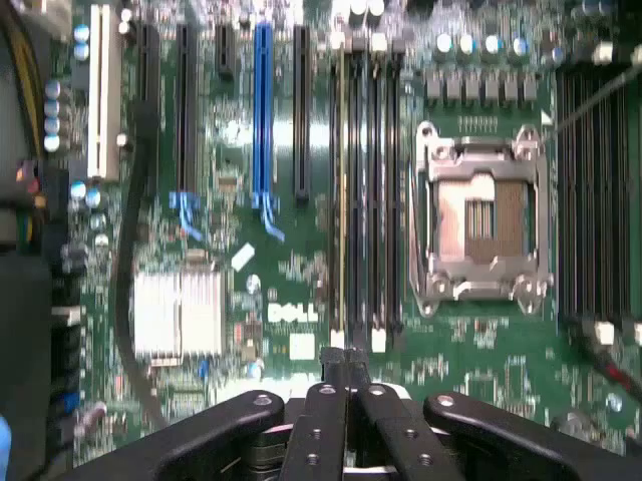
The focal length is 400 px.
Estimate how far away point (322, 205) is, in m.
0.211
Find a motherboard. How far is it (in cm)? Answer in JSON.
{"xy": [366, 184], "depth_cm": 21.0}
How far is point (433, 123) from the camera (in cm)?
21.3
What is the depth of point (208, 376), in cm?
20.8
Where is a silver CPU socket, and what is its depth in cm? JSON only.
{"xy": [485, 219], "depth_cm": 21.1}
